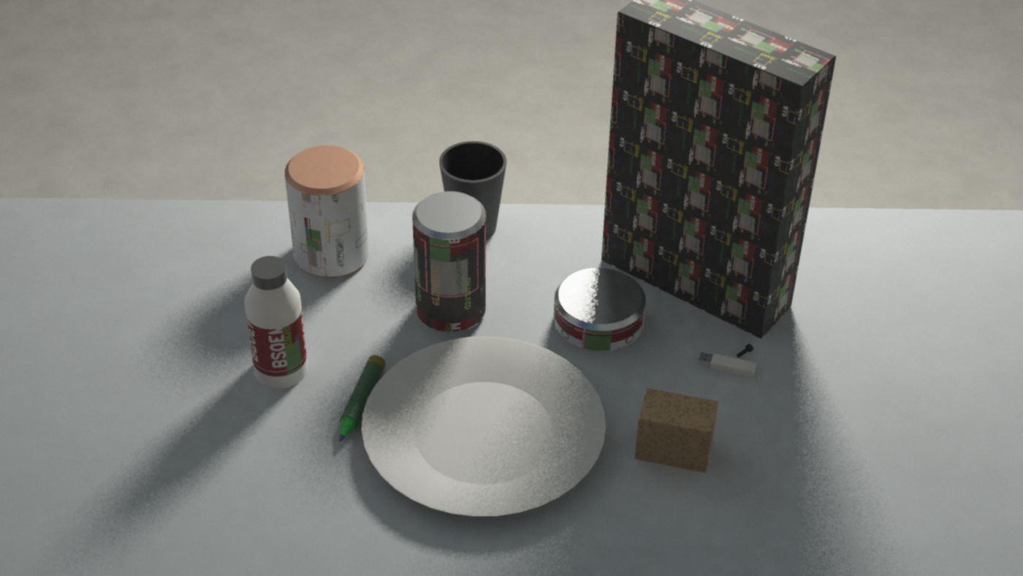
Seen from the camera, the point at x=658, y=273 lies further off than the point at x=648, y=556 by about 0.23 m.
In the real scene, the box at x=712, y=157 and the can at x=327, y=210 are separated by 0.36 m, point to point.
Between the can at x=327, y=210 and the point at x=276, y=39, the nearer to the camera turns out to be the can at x=327, y=210.
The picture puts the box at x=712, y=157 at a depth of 1.36 m.
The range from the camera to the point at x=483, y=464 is 1.32 m.
